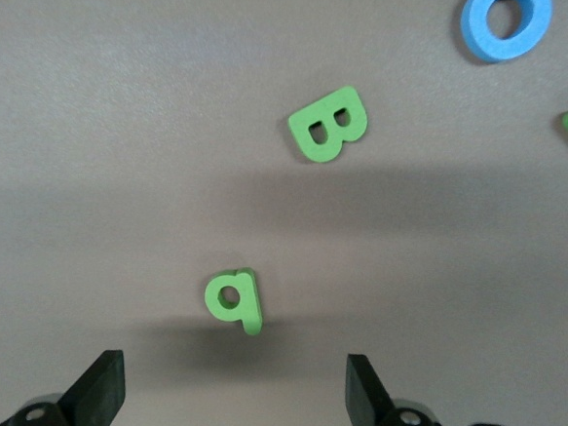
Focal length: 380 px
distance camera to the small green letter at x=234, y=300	19cm
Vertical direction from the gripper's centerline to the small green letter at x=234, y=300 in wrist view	Up
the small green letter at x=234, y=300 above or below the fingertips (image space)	Above
